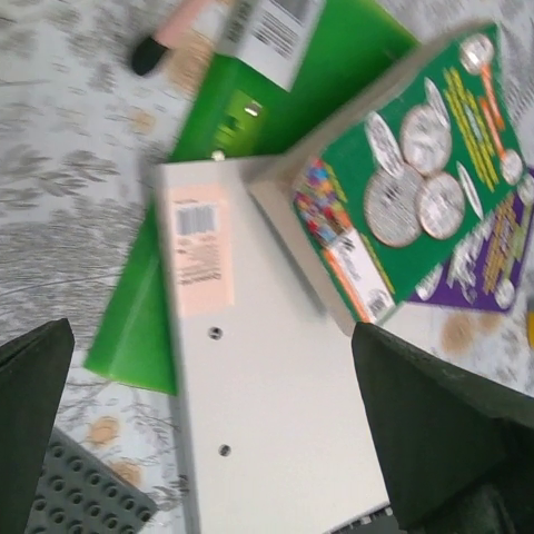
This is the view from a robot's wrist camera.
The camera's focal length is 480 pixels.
To push the worn book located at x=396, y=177 off the farther of the photo's left and right edges, which side of it do I poke, left or right? Right.
To make space for a caption beside the dark grey studded baseplate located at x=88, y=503, away from the worn book, should the image be padded on the right or left edge? Left.
To slide the dark grey studded baseplate away from the centre of the photo, which side of it should you push on, right or left? Right.
